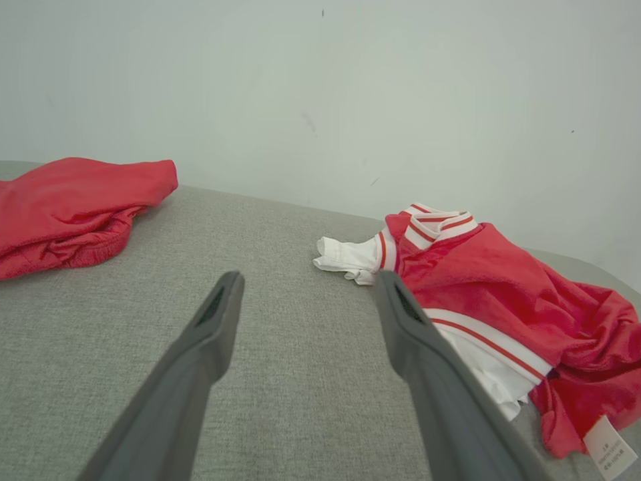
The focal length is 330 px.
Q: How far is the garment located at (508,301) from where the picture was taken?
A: 237mm.
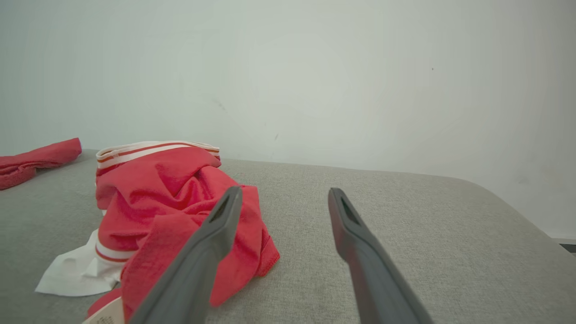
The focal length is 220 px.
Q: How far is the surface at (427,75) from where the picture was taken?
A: 506mm.
